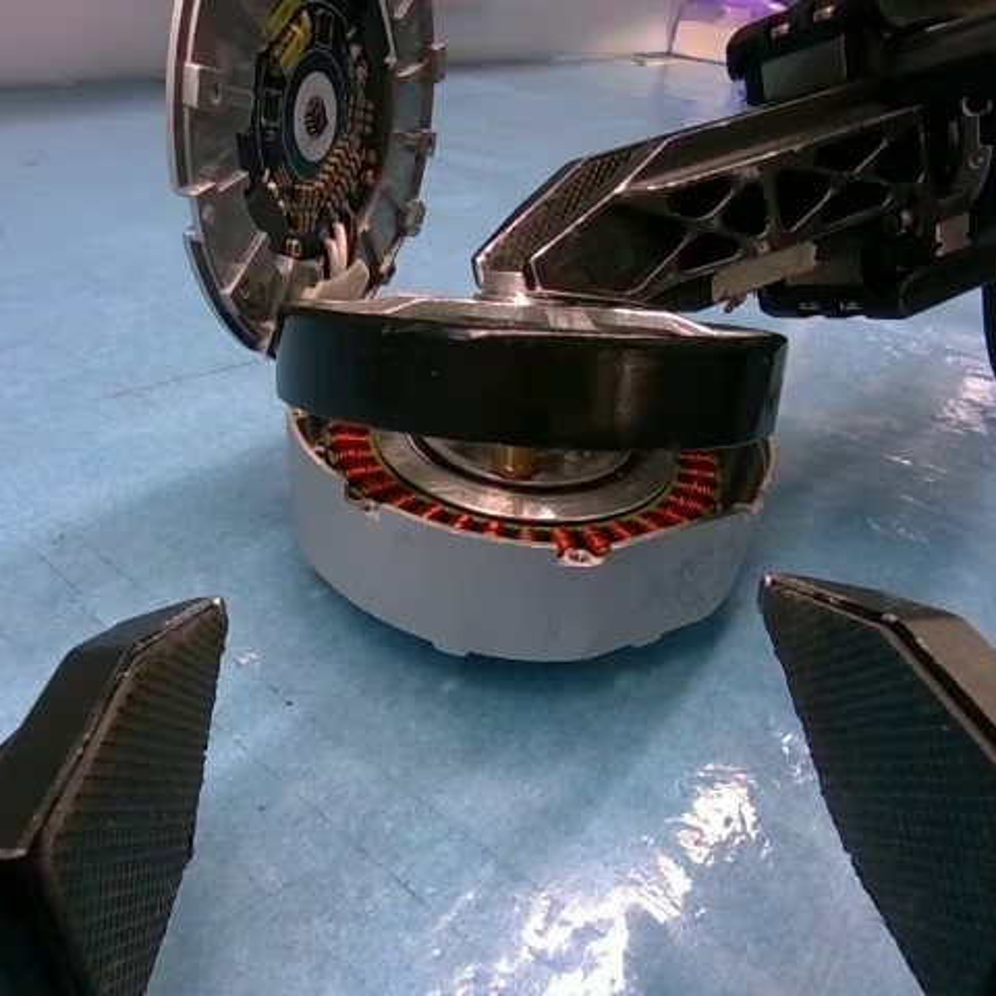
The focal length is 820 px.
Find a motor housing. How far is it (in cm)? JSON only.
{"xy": [532, 550], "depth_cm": 12.2}
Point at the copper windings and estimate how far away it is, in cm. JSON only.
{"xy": [370, 474], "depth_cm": 14.9}
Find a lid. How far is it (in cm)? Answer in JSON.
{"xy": [293, 158], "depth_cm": 15.1}
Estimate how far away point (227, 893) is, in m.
0.110
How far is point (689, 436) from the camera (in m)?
0.117
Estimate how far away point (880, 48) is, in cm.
13.9
